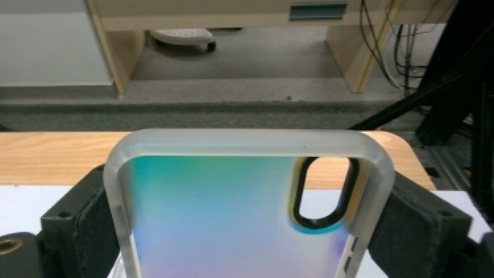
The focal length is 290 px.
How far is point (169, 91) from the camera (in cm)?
147.6
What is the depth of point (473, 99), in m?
0.93
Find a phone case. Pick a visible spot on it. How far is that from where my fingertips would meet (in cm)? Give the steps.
Where the fingertips would meet: at (236, 174), depth ≈ 11.2 cm
Phone case: at (227, 256), depth ≈ 8.1 cm
Forward = object depth - fingertip depth = 8.1 - 11.2 = -3.1 cm
Right of the fingertips ≈ -0.5 cm
Down from the fingertips ≈ 2.1 cm
Total distance = √(forward² + right² + down²) = √((-3.1)² + (-0.5)² + 2.1²) = 3.8 cm
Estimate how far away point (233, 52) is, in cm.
172.4
